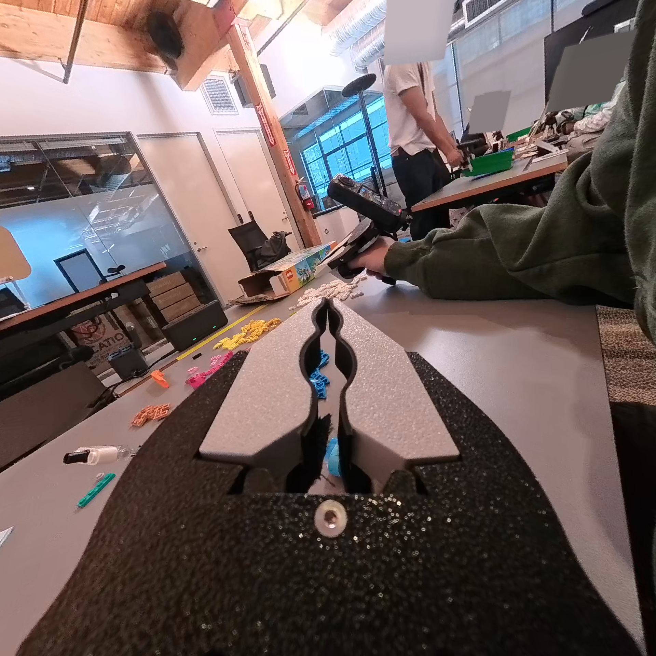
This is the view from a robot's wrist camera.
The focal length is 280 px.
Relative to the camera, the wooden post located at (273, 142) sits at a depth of 3.5 m.
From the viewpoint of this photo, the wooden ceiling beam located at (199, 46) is 3.4 m away.
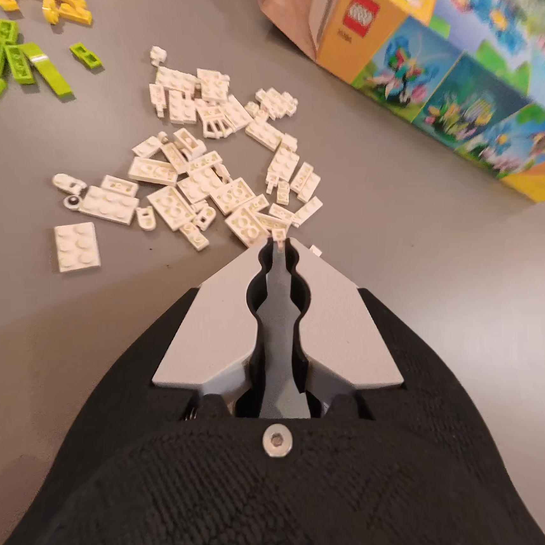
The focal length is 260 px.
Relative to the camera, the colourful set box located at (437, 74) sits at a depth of 0.2 m.
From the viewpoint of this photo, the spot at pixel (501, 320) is 0.2 m away.
